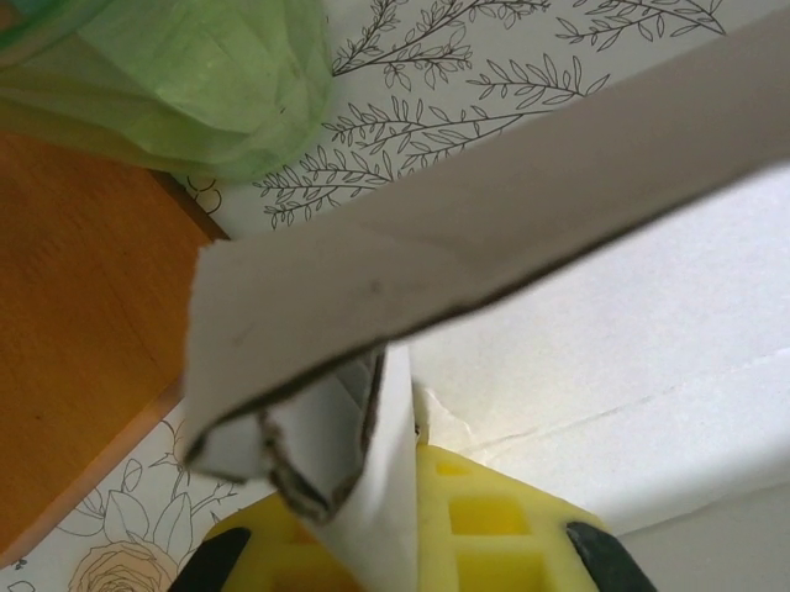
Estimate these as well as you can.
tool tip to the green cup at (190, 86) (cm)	8.0
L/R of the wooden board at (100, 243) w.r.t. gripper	left
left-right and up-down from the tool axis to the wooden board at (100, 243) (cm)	left by 8.6, up by 2.7
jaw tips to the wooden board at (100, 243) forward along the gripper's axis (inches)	2.2
